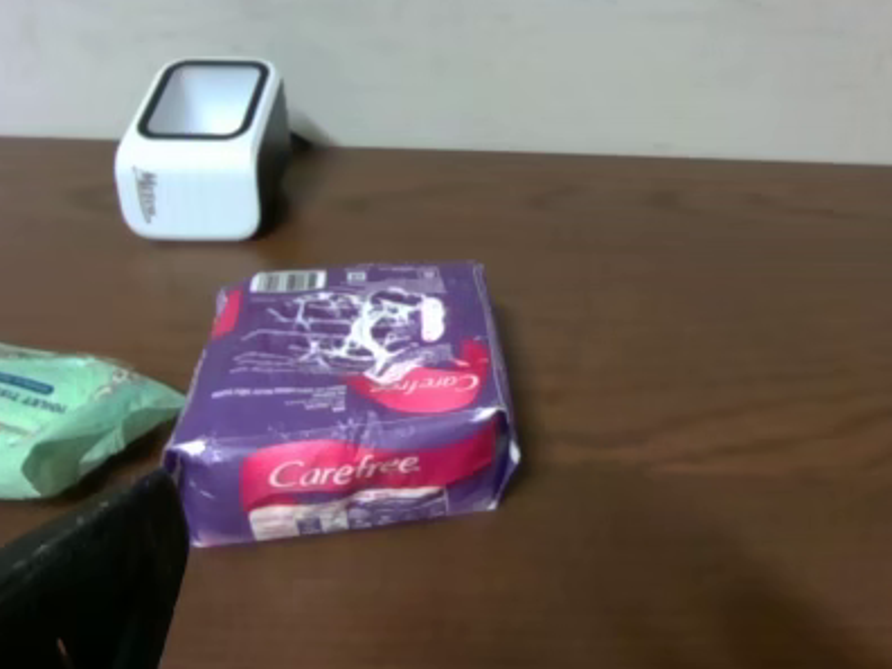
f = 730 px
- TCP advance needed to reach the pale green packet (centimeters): 16
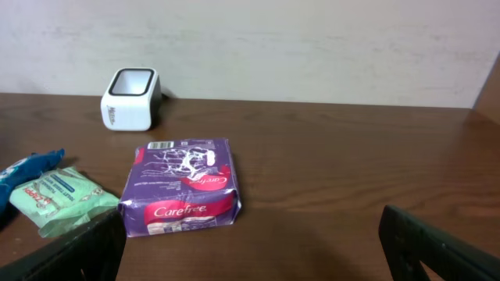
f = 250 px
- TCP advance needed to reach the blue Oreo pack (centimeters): 20
